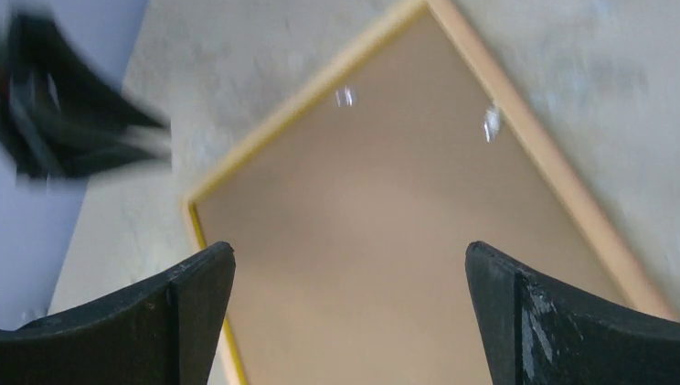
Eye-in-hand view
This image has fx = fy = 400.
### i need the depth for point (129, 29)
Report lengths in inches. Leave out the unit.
23.8

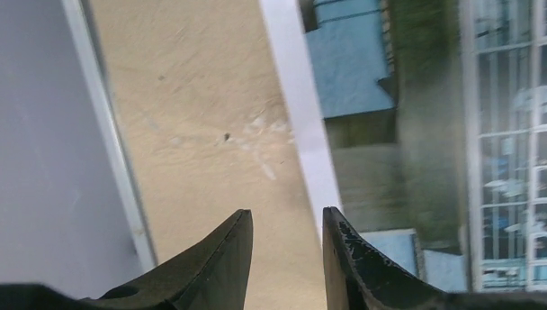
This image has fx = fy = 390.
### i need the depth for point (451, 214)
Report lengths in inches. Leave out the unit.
7.0

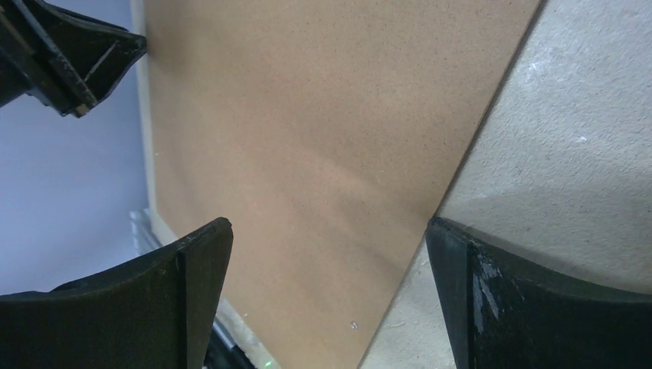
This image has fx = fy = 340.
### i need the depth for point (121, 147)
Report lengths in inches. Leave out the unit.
16.6

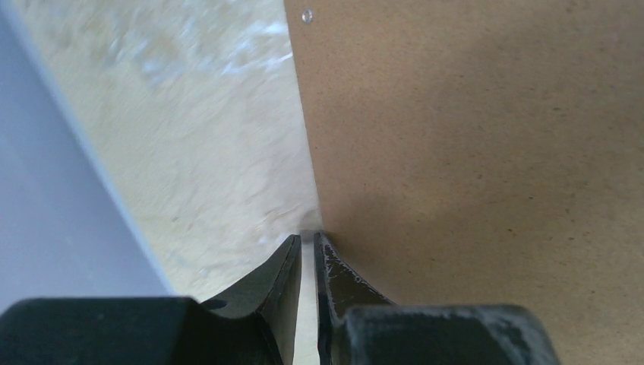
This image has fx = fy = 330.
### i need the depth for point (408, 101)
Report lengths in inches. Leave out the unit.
4.5

